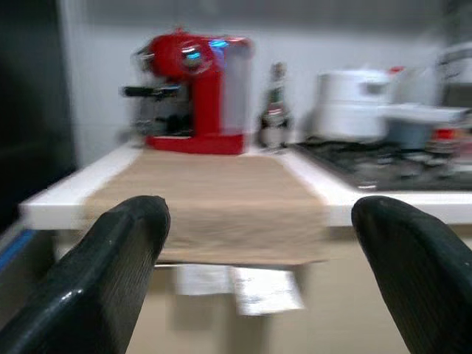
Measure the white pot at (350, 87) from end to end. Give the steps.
True span ≈ 17.2 cm
Edges: (319, 87), (389, 87)
Span in the image = 389 - 319 = 70 px
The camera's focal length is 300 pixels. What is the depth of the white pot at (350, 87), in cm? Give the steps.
Distance = focal length × true span / span in the image = 300 × 17.2 / 70 = 73.7 cm
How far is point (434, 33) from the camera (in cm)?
94.3
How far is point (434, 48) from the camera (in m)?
0.958
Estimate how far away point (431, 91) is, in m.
0.814
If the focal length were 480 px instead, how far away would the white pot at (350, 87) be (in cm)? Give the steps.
Distance = focal length × true span / span in the image = 480 × 17.2 / 70 = 117.9 cm
